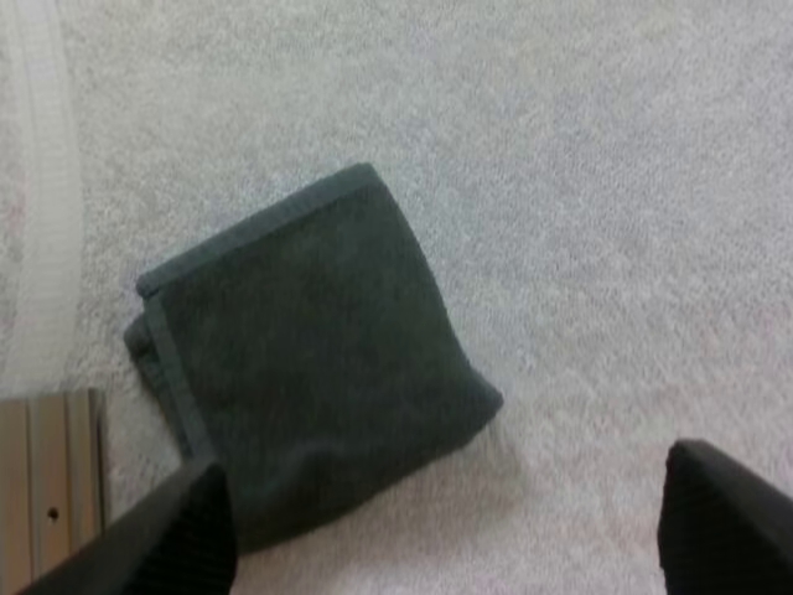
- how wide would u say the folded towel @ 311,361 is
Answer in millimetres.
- Looks like 139 millimetres.
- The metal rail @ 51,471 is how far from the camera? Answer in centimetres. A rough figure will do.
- About 37 centimetres from the camera.
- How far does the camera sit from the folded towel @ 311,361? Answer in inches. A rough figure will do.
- Around 14 inches.
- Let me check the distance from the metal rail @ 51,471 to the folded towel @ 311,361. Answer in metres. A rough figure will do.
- They're about 0.14 metres apart.
